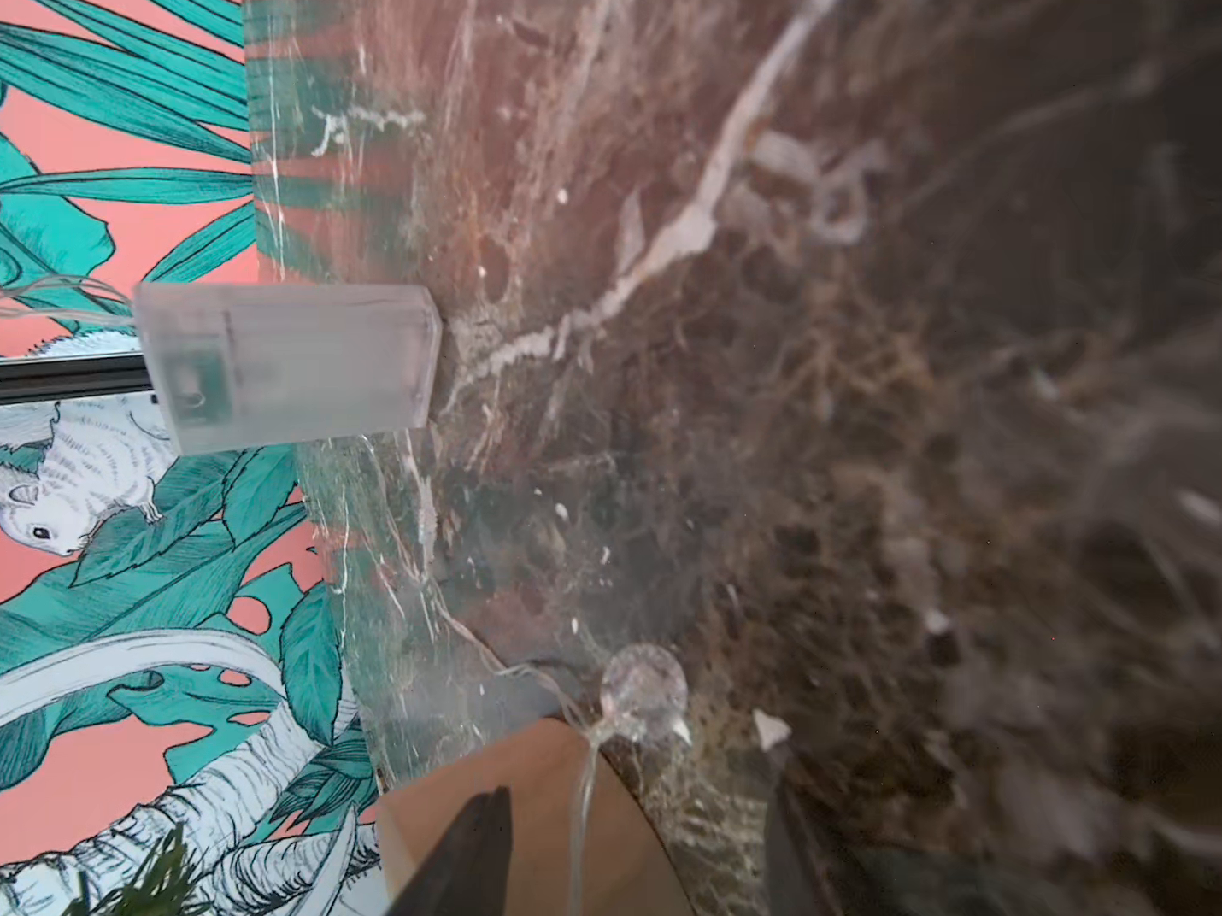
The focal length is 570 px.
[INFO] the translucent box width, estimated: 49 millimeters
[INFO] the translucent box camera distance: 171 millimeters
